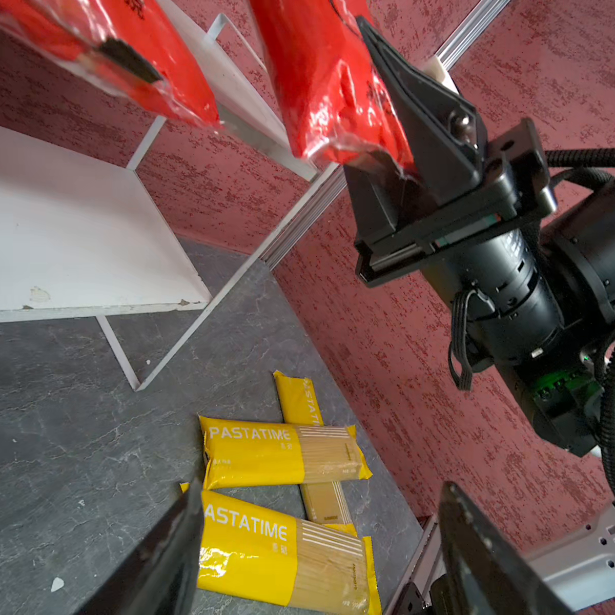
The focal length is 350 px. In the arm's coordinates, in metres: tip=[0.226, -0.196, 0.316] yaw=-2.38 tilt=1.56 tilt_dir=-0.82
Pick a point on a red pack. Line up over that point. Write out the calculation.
Red pack: at (340, 118)
Spot straight below the gripper: below the picture
Offset right in the picture ≈ -0.052 m
Offset up in the picture ≈ 0.082 m
Picture right, in the arm's axes = (cos(yaw), sin(yaw)) = (cos(-2.38), sin(-2.38)) = (-0.724, -0.690)
Picture up, in the arm's axes = (-sin(yaw), cos(yaw)) = (0.690, -0.724)
Move = offset right × picture right + offset up × picture up = -0.052 × (-0.724, -0.690) + 0.082 × (0.690, -0.724) = (0.094, -0.023) m
Goal = tip + move = (0.226, -0.196) + (0.094, -0.023) = (0.320, -0.219) m
Distance to move = √(0.094² + (-0.023)²) = 0.097 m
Already lined up (within 0.02 m)? 0.097 ≥ 0.02, so no
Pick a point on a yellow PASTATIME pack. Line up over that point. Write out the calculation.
Yellow PASTATIME pack: at (271, 558)
Spot straight below the gripper: below the picture
Offset right in the picture ≈ 0.189 m
Offset up in the picture ≈ 0.163 m
Picture right, in the arm's axes = (cos(yaw), sin(yaw)) = (cos(-2.38), sin(-2.38)) = (-0.724, -0.690)
Picture up, in the arm's axes = (-sin(yaw), cos(yaw)) = (0.690, -0.724)
Move = offset right × picture right + offset up × picture up = 0.189 × (-0.724, -0.690) + 0.163 × (0.690, -0.724) = (-0.024, -0.248) m
Goal = tip + move = (0.226, -0.196) + (-0.024, -0.248) = (0.202, -0.444) m
Distance to move = √((-0.024)² + (-0.248)²) = 0.249 m
Already lined up (within 0.02 m)? 0.249 ≥ 0.02, so no
